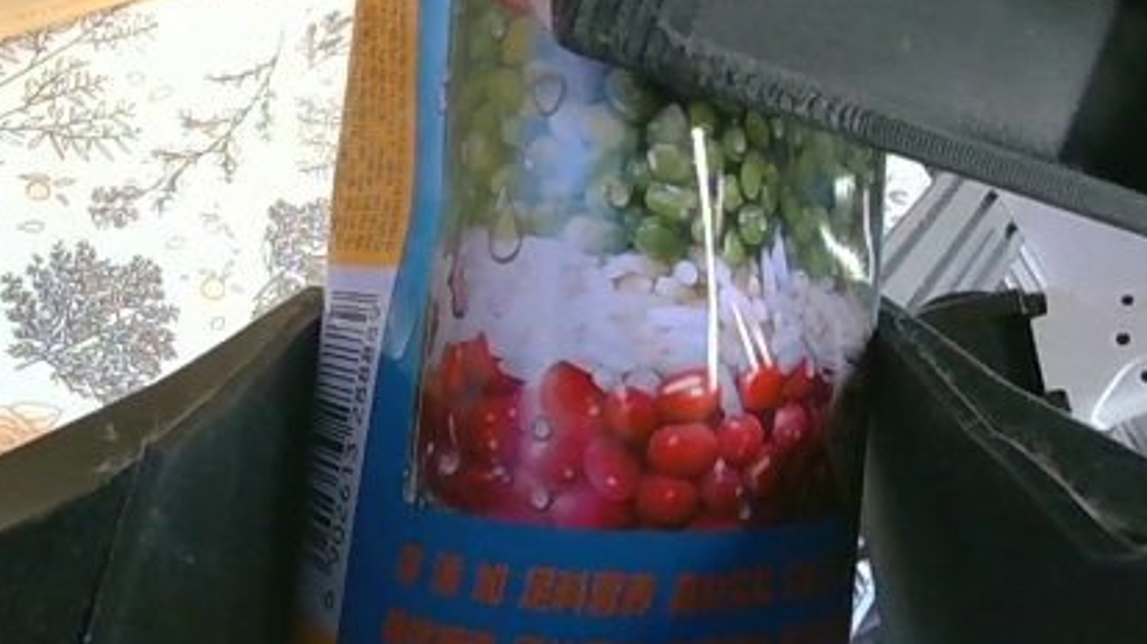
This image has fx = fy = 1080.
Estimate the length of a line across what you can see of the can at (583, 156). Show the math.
Real size ~ 5.9 cm
Edges: (341, 137), (878, 180)
Size in the image = sqrt((878 - 341)**2 + (180 - 137)**2) = 539 px
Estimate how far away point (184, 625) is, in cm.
8.9
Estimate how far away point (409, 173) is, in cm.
10.9
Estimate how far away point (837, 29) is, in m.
0.099
